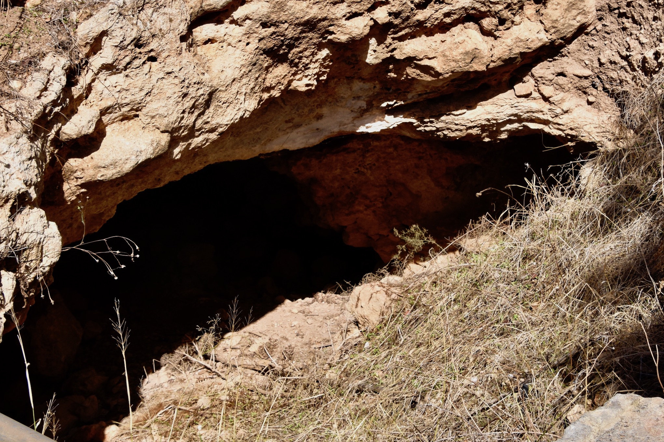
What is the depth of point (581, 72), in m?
3.283
